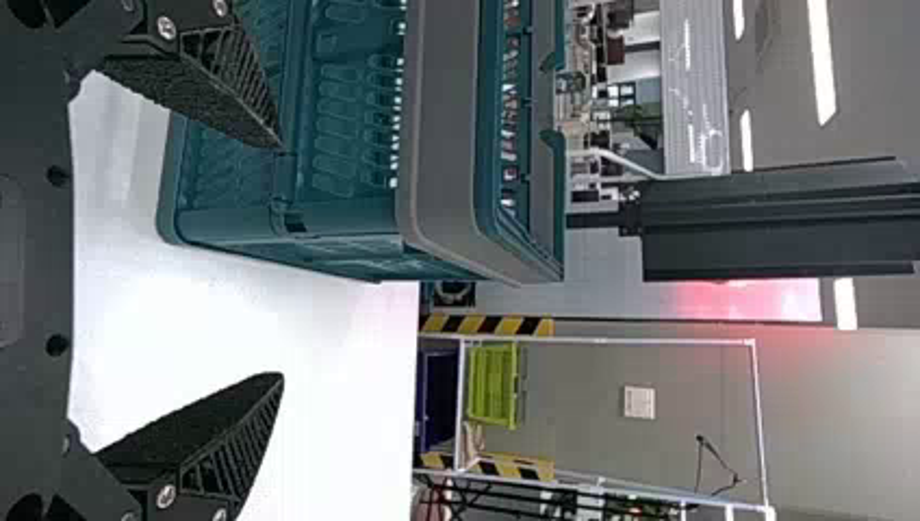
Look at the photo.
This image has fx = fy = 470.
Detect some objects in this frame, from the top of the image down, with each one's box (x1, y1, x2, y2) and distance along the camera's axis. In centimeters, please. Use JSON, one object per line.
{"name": "teal plastic crate", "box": [158, 0, 538, 280], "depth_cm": 29.1}
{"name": "black metal column", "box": [568, 158, 920, 282], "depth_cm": 127.1}
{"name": "lime green plastic crate", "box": [467, 343, 523, 430], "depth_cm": 192.8}

